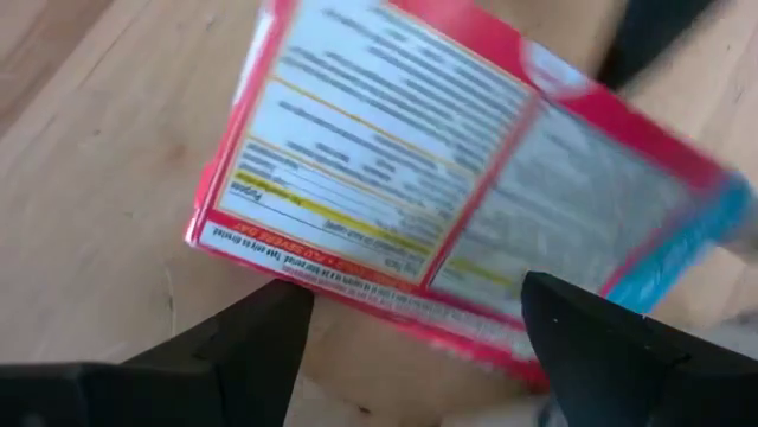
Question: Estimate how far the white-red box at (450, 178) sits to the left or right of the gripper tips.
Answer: 0.6 cm to the right.

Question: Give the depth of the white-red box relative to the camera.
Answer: 9.1 cm.

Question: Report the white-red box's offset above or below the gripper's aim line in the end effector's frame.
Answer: 3.3 cm up.

